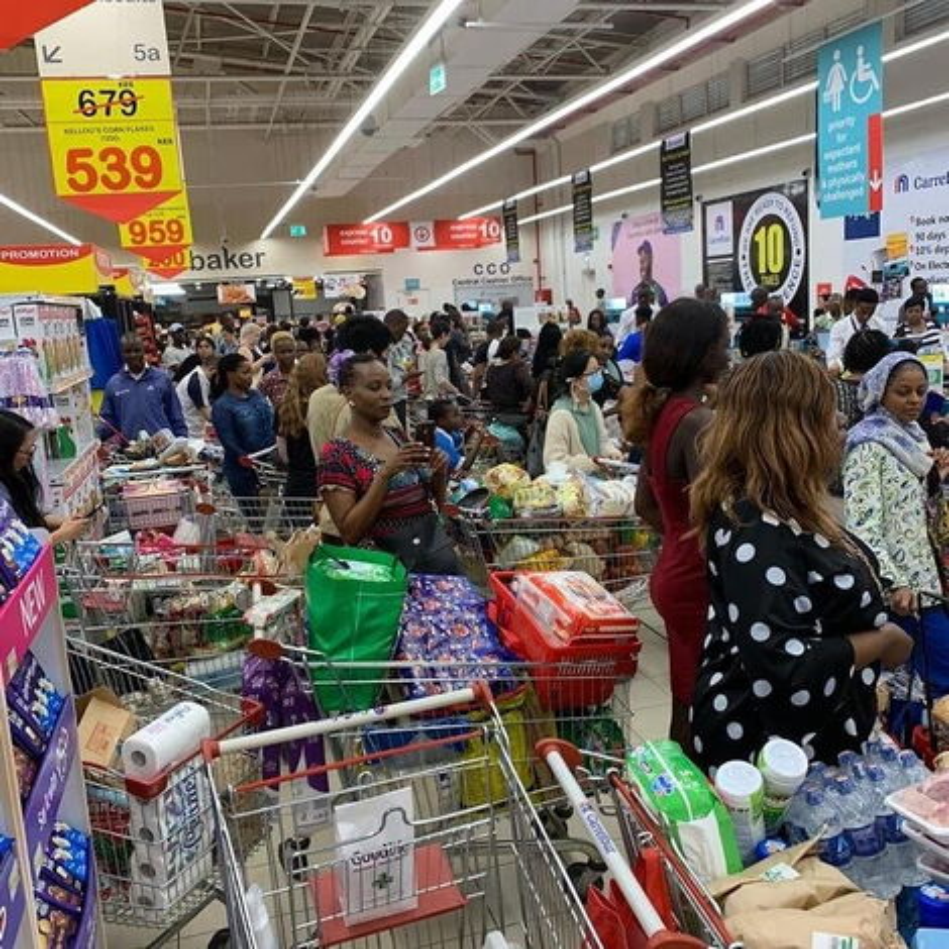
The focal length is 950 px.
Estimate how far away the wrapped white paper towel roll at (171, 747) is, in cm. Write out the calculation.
Opposite edges: (123, 771), (209, 713)
Physical span ≈ 25.5 cm
Apparent span = √((209 - 123)² + (771 - 713)²) = 104 px
Distance from the camera = focal length × physical span / apparent span = 950 × 25.5 / 104 = 232.9 cm
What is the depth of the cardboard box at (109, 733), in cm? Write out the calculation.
Opposite edges: (118, 699), (82, 762)
Physical span ≈ 19.5 cm
Apparent span = √((118 - 82)² + (762 - 699)²) = 73 px
Distance from the camera = focal length × physical span / apparent span = 950 × 19.5 / 73 = 253.8 cm
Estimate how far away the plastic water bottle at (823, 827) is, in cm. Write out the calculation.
Opposite edges: (816, 786), (838, 868)
Physical span ≈ 14.7 cm
Apparent span = √((838 - 816)² + (868 - 786)²) = 85 px
Distance from the camera = focal length × physical span / apparent span = 950 × 14.7 / 85 = 164.3 cm
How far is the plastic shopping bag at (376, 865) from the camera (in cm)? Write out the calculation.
Opposite edges: (375, 795), (379, 918)
Physical span ≈ 25.7 cm
Apparent span = √((379 - 375)² + (918 - 795)²) = 123 px
Distance from the camera = focal length × physical span / apparent span = 950 × 25.7 / 123 = 198.5 cm
